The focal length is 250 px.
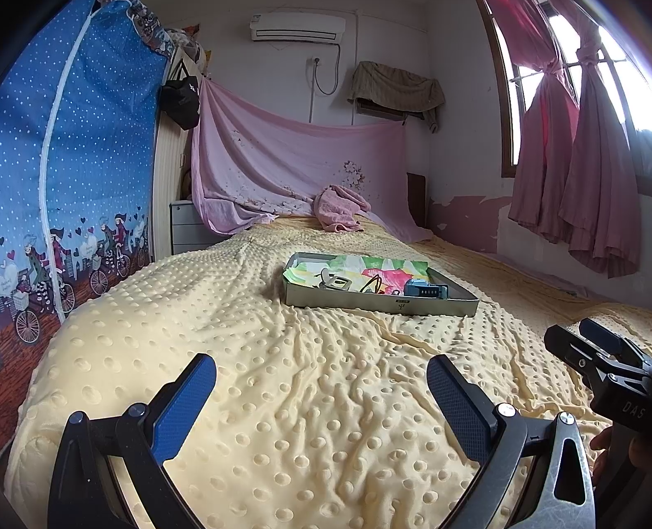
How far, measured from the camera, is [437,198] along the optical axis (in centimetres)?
189.8

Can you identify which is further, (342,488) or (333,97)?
(333,97)

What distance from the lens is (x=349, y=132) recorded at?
1.836 metres

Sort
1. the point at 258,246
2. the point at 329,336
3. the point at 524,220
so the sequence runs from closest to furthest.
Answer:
the point at 329,336 → the point at 258,246 → the point at 524,220

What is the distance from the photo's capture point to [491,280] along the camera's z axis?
2.889 feet

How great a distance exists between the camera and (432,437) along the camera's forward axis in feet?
0.510

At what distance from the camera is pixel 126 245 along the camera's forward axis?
81.2 centimetres

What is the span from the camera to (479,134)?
130.3cm

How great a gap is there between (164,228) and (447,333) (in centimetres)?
155.7

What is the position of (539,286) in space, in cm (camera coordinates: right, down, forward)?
(90.5, 7.1, 79.0)

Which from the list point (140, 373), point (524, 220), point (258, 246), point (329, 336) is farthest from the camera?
point (524, 220)

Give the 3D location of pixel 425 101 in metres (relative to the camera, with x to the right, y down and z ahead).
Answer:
(0.837, -1.401, 1.708)

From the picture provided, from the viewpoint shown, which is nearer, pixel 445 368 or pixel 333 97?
pixel 445 368

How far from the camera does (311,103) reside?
175.9 centimetres

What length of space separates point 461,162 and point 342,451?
1.909 m

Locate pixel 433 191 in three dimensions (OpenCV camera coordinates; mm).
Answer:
(903, -626, 1939)

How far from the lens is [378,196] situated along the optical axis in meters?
1.913

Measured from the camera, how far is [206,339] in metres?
0.229

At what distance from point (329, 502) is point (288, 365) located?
5.64 inches

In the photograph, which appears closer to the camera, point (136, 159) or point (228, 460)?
point (228, 460)

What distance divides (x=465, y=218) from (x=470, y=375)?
1.619 m

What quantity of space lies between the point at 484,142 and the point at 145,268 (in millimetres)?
1815

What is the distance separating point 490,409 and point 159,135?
1.620 meters
